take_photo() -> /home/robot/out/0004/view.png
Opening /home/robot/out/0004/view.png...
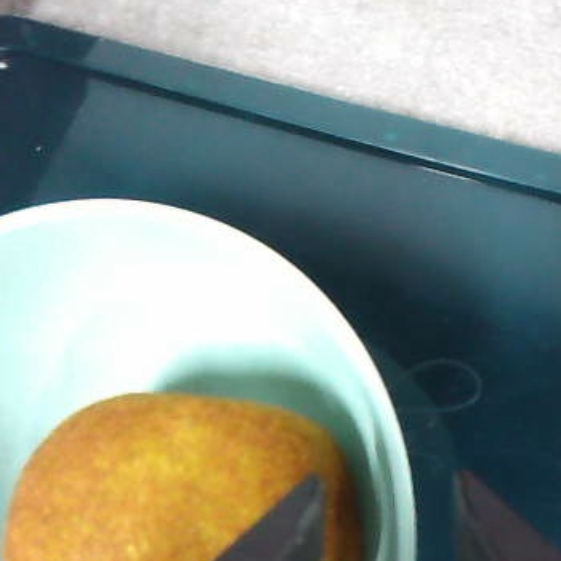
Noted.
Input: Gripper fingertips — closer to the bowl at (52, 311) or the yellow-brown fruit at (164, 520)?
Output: Of the bowl at (52, 311) and the yellow-brown fruit at (164, 520), the fingers are closer to the yellow-brown fruit.
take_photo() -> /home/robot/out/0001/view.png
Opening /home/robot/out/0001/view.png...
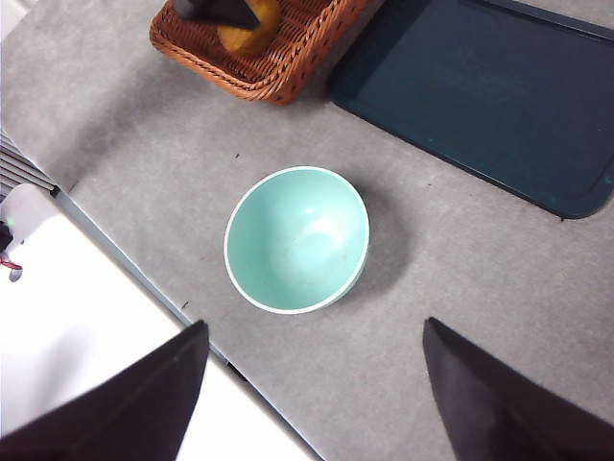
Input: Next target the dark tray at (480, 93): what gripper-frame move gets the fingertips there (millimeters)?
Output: The hand-frame displacement from the fingertips to the dark tray at (480, 93) is 144 millimeters right, 46 millimeters up and 293 millimeters forward.
